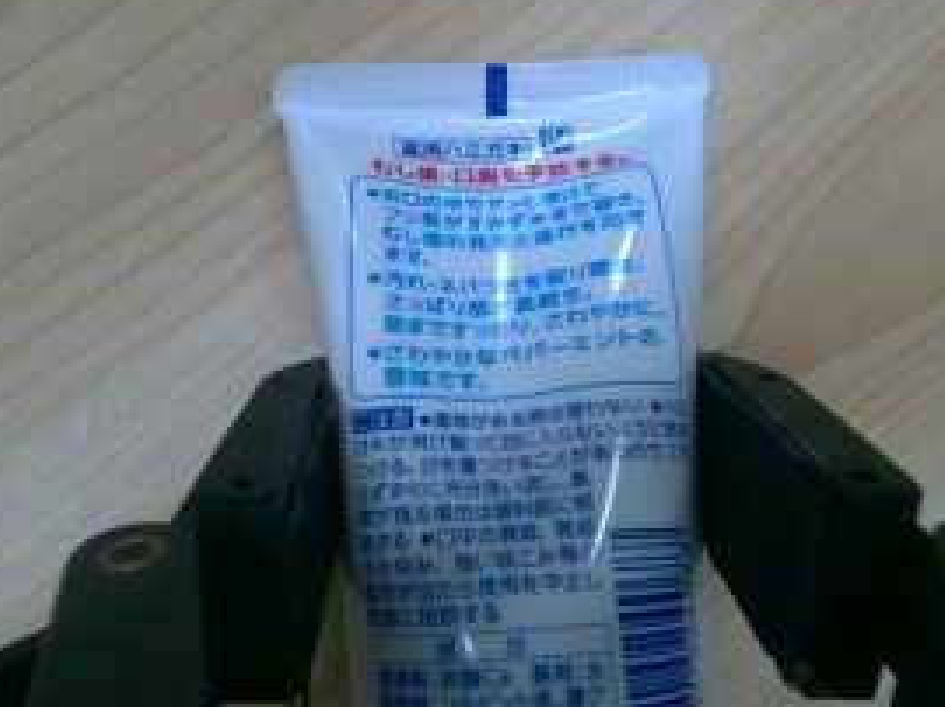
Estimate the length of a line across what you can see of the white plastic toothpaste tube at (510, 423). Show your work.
Actual size ~ 4.0 cm
Opposite edges: (344, 423), (691, 423)
Size in the image = 691 - 344 = 347 px
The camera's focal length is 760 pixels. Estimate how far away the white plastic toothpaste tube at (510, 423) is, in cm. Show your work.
Depth = focal length * actual size / size in the image = 760 * 4.0 / 347 = 8.8 cm
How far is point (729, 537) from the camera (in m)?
0.085
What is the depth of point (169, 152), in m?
0.114
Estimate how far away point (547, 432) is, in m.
0.084
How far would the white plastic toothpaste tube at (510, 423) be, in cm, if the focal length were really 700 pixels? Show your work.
Depth = focal length * actual size / size in the image = 700 * 4.0 / 347 = 8.1 cm
